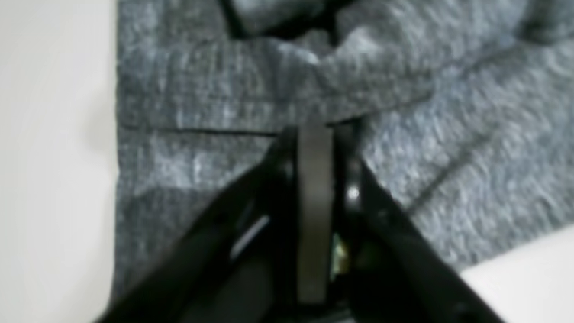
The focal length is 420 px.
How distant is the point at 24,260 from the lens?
134 millimetres

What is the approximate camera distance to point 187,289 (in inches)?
2.64

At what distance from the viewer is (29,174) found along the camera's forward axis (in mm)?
141

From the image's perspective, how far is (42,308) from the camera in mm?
130

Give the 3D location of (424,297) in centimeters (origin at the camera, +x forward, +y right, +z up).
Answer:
(6.4, 2.2, -2.2)

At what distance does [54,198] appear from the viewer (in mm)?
139

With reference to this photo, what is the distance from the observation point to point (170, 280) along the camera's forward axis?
70 millimetres

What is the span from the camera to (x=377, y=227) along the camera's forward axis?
8.1 cm

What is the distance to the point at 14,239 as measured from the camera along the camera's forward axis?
0.446 feet

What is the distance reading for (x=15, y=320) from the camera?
0.13 m
